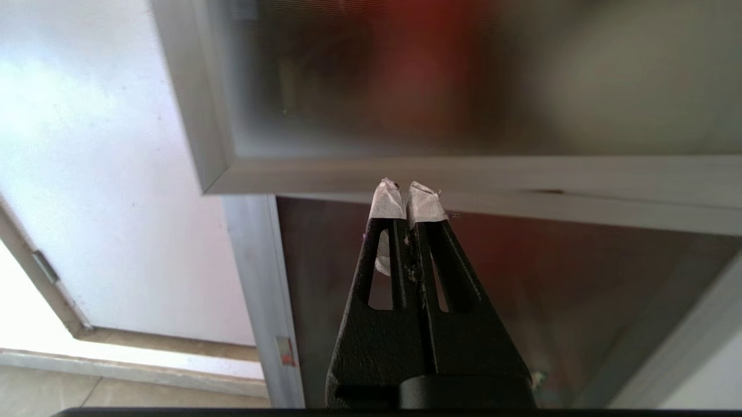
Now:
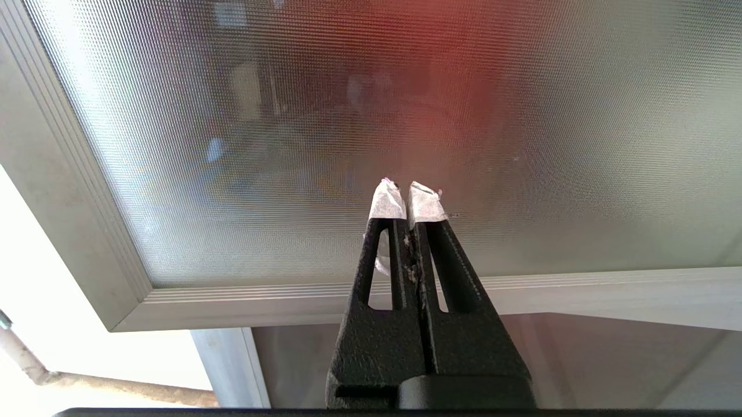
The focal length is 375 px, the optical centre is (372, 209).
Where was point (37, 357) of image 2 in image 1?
[76, 311]
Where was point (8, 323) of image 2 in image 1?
[54, 278]
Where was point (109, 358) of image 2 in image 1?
[140, 312]
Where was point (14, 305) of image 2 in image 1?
[60, 260]
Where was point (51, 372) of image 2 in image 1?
[87, 327]
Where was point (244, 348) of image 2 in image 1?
[271, 257]
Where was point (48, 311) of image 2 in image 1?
[90, 266]
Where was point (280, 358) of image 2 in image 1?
[300, 267]
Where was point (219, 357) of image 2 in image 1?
[251, 267]
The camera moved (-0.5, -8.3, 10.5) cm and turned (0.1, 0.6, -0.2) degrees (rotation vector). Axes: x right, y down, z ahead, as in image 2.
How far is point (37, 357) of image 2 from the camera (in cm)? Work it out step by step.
Match in image 1: (76, 311)
Lens distortion: small
Corrected for the turn = (76, 311) rotated by (-0.1, -0.6, 0.2) degrees = (69, 312)
Shift in y = 312 - 357 = -45 px
Pixels from centre = 312 - 209 = 103 px
Depth = (focal length * move down - pixels from centre * move ahead) / shift = (375 * (-8.3) - 103 * 10.5) / (-45) = (-3112.5 - 1081.5) / (-45) = -4194 / (-45) = 93.2 cm
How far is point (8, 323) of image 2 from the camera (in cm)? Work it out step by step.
Match in image 1: (54, 278)
Lens distortion: small
Corrected for the turn = (54, 278) rotated by (-0.1, -0.6, 0.2) degrees = (47, 278)
Shift in y = 278 - 323 = -45 px
Pixels from centre = 278 - 209 = 69 px
Depth = (focal length * move down - pixels from centre * move ahead) / shift = (375 * (-8.3) - 69 * 10.5) / (-45) = (-3112.5 - 724.5) / (-45) = -3837 / (-45) = 85.3 cm
